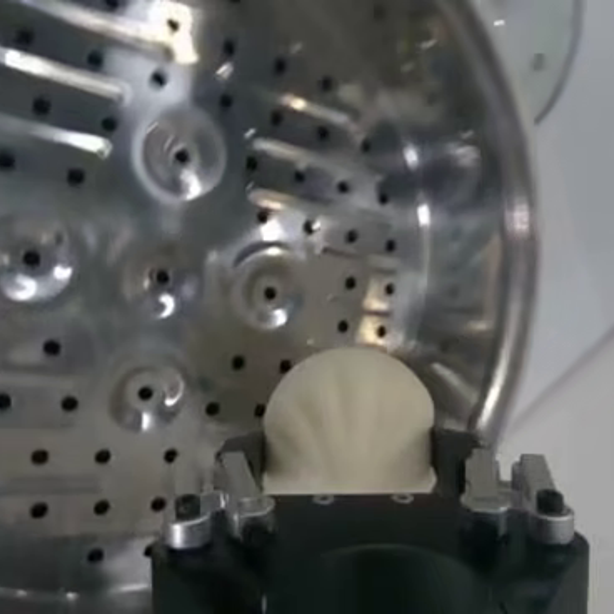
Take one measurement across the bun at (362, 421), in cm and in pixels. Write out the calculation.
Physical size ≈ 7.0 cm
Edge pixels: (262, 421), (432, 421)
Size in the image = 432 - 262 = 170 px
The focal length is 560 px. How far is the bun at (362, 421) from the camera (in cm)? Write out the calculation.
Distance from the camera = focal length * physical size / size in the image = 560 * 7.0 / 170 = 23.1 cm
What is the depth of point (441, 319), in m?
0.295
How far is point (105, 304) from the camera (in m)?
0.232
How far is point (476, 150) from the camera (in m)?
0.252
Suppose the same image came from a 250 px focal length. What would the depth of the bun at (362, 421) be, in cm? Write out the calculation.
Distance from the camera = focal length * physical size / size in the image = 250 * 7.0 / 170 = 10.3 cm
